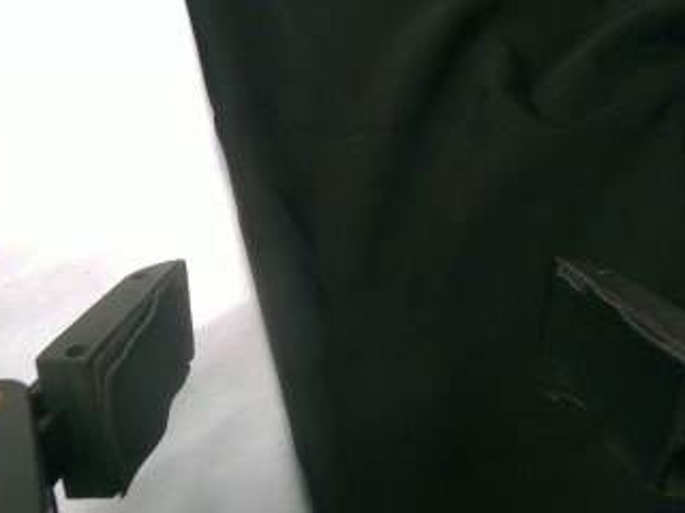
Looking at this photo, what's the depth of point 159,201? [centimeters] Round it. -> 13 cm
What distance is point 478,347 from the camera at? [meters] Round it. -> 0.14 m
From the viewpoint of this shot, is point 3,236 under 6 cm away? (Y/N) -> N
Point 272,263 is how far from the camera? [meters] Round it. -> 0.13 m
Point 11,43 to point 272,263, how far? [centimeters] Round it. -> 11 cm
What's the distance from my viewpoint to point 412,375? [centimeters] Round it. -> 13 cm
